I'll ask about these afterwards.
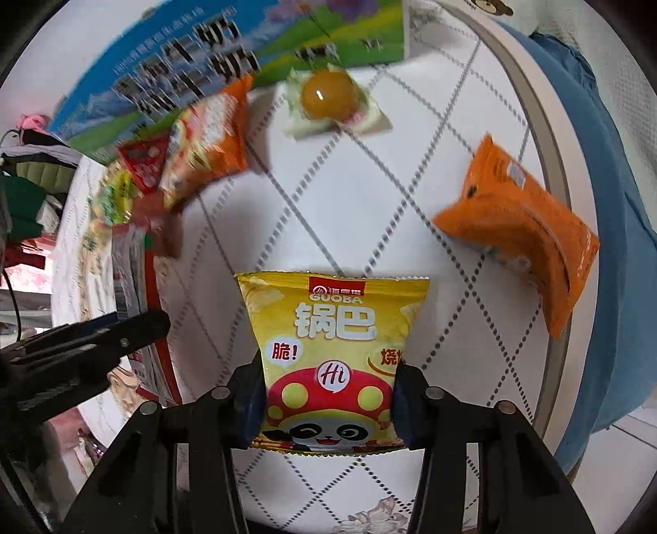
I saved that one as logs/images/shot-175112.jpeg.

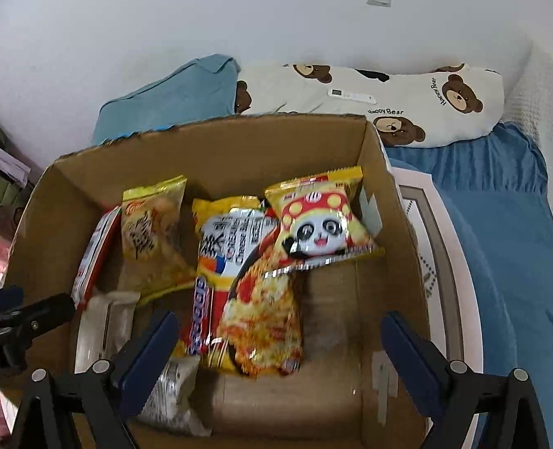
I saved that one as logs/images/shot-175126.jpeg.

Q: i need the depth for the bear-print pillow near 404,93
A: 71.0 cm.
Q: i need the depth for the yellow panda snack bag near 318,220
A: 17.3 cm.
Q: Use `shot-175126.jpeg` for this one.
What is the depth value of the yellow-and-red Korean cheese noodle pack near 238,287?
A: 19.1 cm.
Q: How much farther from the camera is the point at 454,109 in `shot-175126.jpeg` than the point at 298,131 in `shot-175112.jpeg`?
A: 46.6 cm.
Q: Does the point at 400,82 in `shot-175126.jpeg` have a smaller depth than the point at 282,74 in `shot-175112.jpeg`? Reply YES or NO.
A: NO.
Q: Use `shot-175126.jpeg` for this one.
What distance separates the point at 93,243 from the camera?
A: 24.4 cm.
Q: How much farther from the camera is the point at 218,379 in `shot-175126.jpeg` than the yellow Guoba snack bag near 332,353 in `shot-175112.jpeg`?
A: 10.3 cm.
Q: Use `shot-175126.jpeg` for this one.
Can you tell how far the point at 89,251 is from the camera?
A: 23.9 cm.
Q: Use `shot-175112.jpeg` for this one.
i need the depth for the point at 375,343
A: 8.6 cm.
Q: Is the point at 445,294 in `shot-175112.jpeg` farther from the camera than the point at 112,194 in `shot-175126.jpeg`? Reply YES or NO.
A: NO.
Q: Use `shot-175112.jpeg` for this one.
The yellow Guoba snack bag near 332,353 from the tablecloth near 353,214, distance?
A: 9.9 cm.
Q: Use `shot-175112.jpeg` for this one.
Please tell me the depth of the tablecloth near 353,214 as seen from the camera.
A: 15.6 cm.
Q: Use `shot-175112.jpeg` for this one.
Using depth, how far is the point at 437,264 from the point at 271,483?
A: 22.5 cm.
